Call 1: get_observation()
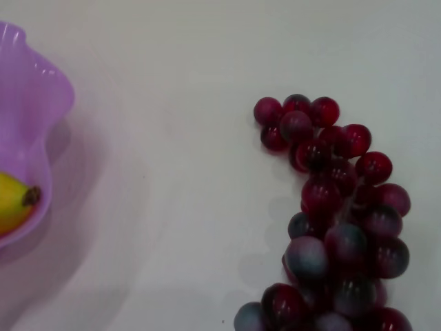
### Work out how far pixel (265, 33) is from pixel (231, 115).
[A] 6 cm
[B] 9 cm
[B]

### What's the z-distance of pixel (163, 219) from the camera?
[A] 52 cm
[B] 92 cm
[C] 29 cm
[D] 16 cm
[C]

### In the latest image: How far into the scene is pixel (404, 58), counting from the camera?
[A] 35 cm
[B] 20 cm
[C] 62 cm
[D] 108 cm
[A]

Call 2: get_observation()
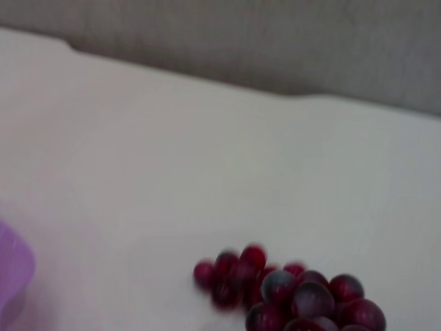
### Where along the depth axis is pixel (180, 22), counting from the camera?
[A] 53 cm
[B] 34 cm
[A]

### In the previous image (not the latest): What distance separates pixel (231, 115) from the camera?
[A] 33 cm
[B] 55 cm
[A]

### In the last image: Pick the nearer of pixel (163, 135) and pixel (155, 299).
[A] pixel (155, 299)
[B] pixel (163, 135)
[A]

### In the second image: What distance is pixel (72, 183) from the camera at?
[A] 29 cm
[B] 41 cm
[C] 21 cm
[B]

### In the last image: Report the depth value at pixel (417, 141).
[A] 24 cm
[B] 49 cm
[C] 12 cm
[B]

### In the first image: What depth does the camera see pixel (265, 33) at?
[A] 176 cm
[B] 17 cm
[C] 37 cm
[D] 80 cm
[C]

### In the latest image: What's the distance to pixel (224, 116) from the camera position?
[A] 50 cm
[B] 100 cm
[A]

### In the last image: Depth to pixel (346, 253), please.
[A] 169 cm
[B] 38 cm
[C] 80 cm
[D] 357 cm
[B]

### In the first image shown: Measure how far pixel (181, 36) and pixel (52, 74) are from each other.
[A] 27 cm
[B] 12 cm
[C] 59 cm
[B]

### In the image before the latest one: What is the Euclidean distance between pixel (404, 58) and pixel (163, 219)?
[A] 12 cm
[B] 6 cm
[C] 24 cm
[C]

